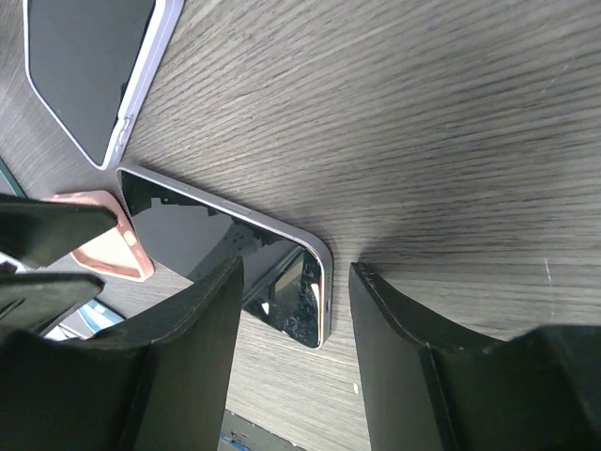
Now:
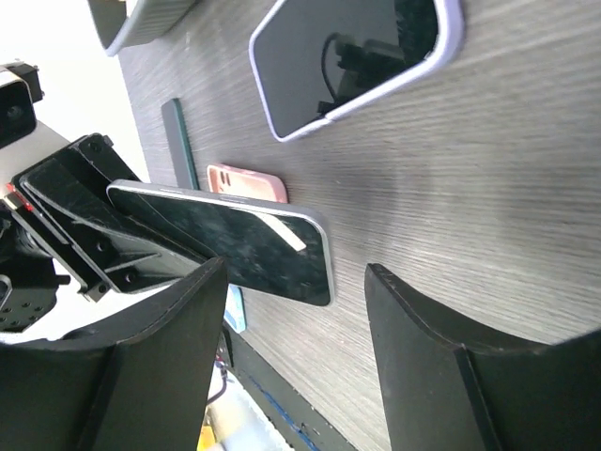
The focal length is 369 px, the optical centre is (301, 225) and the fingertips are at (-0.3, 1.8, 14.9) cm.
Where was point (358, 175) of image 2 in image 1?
[168, 163]
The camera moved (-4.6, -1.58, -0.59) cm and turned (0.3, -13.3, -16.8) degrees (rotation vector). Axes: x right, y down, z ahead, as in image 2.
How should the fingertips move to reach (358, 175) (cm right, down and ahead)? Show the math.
In image 1: (168, 163)
Lens distortion: small
Without the rotation = (168, 163) rotated by (-0.3, 13.3, 16.8) degrees = (279, 146)
Shift in x = 279 - 358 = -79 px
Pixels from centre = 279 - 301 = -22 px
Depth = (focal length * move right - pixels from centre * move ahead) / shift = (369 * (-4.6) - (-22) * (-0.59)) / (-79) = (-1697.4 - 12.98) / (-79) = -1710.38 / (-79) = 21.7 cm
Right of the camera = (x - centre x) * depth / focal length = (358 - 301) * 21.7 / 369 = 3.4 cm
Down from the camera = (y - centre y) * depth / focal length = (175 - 225) * 21.7 / 369 = -2.9 cm
Offset = (right, down, depth) - fingertips = (3.4, -2.9, 21.7) - (-0.3, 1.8, 14.9) = (3.7, -4.7, 6.8) cm
Would closing now pinch that exact spot? no
